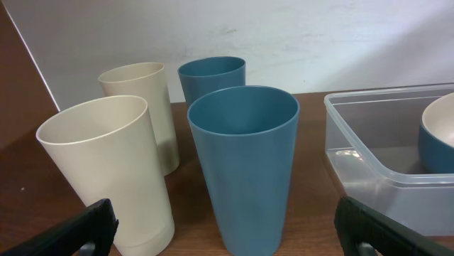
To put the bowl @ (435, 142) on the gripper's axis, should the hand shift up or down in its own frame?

Down

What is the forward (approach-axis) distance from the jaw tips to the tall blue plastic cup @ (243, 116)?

~15.1 cm

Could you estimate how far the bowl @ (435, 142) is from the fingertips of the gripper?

~30.7 cm

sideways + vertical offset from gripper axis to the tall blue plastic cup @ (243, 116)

Right 1.7 cm, down 2.3 cm

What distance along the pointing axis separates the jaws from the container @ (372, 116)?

~25.6 cm

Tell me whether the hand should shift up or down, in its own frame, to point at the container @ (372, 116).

Down

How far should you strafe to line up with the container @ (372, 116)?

Right 22.5 cm

